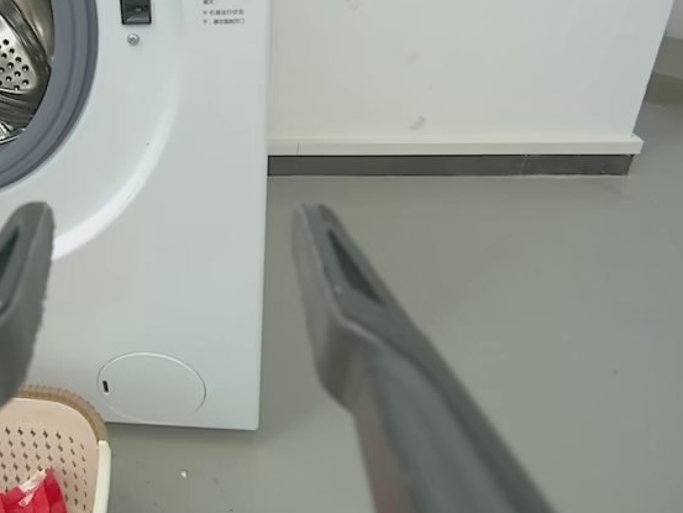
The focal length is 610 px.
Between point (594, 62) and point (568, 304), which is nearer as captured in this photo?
point (568, 304)

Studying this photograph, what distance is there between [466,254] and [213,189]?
61.0cm

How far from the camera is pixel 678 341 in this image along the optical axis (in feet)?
3.033

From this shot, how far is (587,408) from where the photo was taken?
81.7 cm

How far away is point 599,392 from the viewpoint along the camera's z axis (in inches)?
33.01

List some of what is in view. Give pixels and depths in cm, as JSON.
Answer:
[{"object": "machine", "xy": [190, 182], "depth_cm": 48.5}, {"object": "dark skirting", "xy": [450, 166], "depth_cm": 120.2}]

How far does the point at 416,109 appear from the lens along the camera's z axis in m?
1.123

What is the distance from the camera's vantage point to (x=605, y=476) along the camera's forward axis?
0.748 metres

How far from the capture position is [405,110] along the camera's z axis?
112.0 centimetres

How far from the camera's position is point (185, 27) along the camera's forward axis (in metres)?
0.408

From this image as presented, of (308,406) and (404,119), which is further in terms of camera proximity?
(404,119)

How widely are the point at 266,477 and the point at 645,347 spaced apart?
512 millimetres

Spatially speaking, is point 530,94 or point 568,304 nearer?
point 568,304

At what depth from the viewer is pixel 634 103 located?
1.175 m

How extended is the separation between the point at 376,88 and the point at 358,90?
2.9 centimetres

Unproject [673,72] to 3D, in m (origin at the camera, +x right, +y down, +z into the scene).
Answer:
(0.691, -0.401, 1.517)

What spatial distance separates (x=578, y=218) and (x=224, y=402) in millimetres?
717

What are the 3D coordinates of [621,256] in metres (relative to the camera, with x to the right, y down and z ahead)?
(0.396, -0.005, 1.057)
